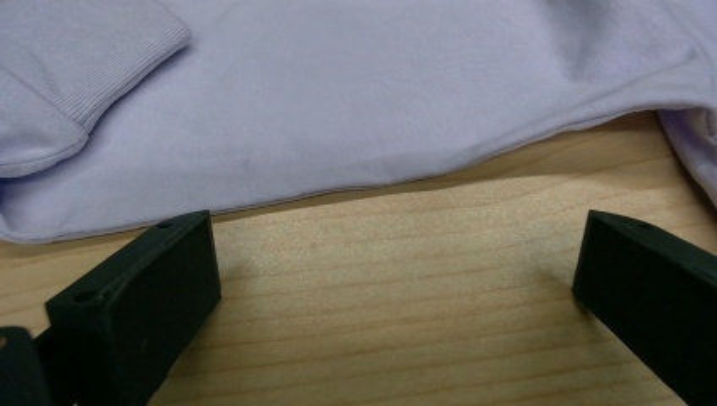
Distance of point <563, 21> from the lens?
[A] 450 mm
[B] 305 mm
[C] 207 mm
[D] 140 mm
D
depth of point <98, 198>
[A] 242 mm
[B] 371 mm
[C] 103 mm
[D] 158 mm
C
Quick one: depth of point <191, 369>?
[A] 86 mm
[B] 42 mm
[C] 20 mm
A
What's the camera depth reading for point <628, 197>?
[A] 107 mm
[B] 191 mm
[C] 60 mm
A
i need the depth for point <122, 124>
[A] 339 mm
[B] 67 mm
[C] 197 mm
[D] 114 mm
D
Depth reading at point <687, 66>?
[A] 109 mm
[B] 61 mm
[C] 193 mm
A
